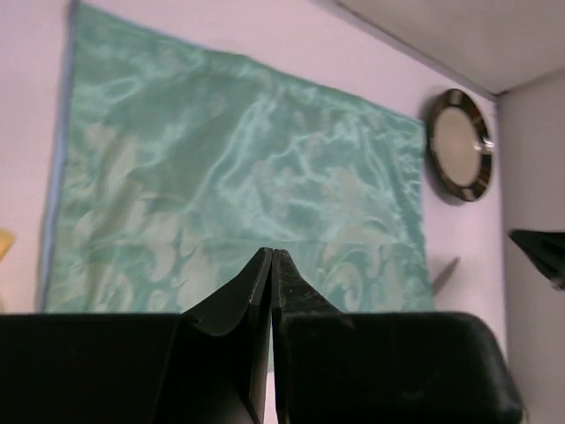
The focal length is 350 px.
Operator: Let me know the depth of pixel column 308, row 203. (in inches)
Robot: Around 18.2 in.
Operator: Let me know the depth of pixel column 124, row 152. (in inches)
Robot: Around 13.5 in.
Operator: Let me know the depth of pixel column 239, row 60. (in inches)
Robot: Around 16.6 in.
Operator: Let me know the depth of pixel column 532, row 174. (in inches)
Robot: Around 30.9 in.
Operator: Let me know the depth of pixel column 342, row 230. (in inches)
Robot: Around 19.5 in.
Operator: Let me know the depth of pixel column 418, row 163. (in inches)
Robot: Around 24.1 in.
